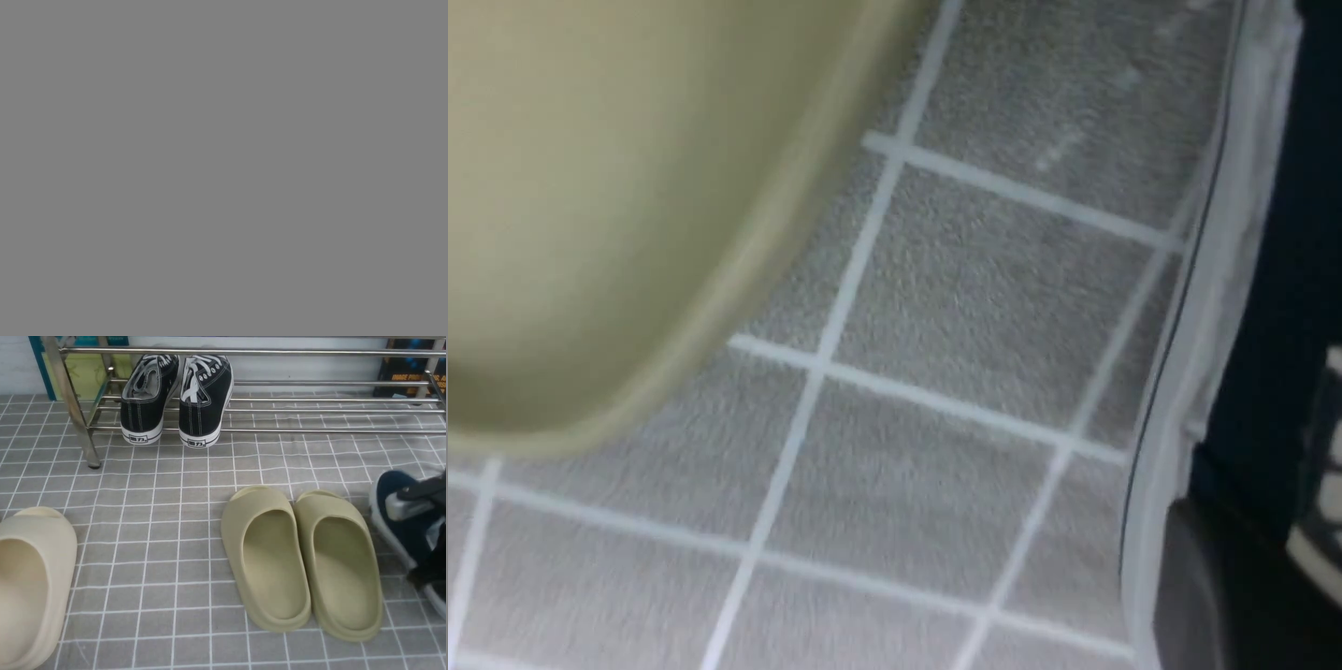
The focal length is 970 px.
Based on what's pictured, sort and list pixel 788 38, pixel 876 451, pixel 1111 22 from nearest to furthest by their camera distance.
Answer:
1. pixel 788 38
2. pixel 1111 22
3. pixel 876 451

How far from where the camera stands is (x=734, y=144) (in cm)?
14.7

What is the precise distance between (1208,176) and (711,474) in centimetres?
10.8

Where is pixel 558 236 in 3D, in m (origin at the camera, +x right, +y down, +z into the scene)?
(-0.055, -0.016, 0.157)

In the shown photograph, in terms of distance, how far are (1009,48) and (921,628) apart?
0.397 ft

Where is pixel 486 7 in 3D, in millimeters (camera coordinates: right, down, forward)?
(-60, -49, 141)

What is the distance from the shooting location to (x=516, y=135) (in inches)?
5.95

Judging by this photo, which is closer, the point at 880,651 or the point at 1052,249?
the point at 1052,249

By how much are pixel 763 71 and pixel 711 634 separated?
12.2 centimetres

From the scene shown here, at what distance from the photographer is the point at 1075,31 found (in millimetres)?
168

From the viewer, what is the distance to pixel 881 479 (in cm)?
19.7

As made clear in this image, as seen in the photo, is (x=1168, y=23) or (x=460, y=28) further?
(x=1168, y=23)

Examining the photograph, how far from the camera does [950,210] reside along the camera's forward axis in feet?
0.583

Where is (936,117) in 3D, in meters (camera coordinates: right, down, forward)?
(0.007, -0.038, 0.171)

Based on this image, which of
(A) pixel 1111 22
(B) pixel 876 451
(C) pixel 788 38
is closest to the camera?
(C) pixel 788 38

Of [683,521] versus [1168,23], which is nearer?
[1168,23]

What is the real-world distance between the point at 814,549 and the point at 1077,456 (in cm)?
5.7

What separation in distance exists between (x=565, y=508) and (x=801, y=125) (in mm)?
98

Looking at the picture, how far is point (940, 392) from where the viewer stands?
19.1 centimetres

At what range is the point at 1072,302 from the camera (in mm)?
187

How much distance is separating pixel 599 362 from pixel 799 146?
4.8cm

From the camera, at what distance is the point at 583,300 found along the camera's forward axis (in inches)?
6.17

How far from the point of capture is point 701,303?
0.145m
